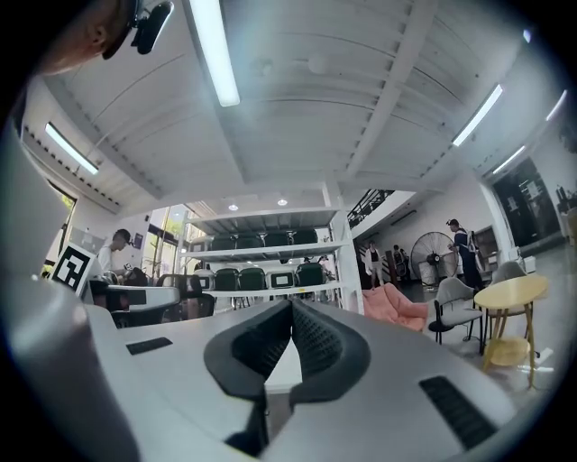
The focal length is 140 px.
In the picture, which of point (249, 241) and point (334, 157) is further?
point (334, 157)

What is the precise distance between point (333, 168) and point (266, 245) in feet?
6.567

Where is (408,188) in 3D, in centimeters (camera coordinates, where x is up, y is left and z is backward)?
(111.6, -296.4, -269.5)

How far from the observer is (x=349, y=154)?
7.081 feet

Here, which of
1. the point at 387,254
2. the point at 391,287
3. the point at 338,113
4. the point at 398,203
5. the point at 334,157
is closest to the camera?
the point at 338,113

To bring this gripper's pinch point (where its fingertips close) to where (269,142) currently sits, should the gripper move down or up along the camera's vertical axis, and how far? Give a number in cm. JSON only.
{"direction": "up", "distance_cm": 143.2}

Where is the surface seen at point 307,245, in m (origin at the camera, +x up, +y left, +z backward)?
(-0.143, -0.194, -1.477)

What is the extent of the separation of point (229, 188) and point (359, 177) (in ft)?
8.512

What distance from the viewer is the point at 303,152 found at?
2.089 metres

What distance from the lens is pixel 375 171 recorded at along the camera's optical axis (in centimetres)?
256.5

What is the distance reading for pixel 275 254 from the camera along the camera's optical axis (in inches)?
69.80

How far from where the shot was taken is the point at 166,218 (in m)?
4.442

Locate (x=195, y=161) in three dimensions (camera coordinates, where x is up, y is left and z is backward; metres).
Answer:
(1.205, 1.592, -1.876)

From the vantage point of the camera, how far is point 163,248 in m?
4.298

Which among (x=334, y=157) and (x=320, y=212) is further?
(x=334, y=157)

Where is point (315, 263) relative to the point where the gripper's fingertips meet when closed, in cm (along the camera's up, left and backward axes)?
(-31.4, -31.3, -147.1)

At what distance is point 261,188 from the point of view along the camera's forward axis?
240.9cm

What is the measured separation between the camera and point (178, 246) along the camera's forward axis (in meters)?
1.439

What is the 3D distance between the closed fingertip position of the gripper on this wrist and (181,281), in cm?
121.3

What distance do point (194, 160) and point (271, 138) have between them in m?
1.345

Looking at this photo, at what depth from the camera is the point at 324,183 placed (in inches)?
96.49

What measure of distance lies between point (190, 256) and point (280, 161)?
2018 millimetres

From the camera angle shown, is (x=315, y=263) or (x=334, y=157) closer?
(x=315, y=263)

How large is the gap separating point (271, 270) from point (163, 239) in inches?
219.01

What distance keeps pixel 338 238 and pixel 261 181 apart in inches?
66.43

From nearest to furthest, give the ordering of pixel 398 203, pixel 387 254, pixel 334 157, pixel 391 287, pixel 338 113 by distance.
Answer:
pixel 338 113
pixel 391 287
pixel 334 157
pixel 398 203
pixel 387 254

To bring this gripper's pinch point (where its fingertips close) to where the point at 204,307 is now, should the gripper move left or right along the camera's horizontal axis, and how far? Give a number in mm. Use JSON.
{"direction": "left", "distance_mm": 668}
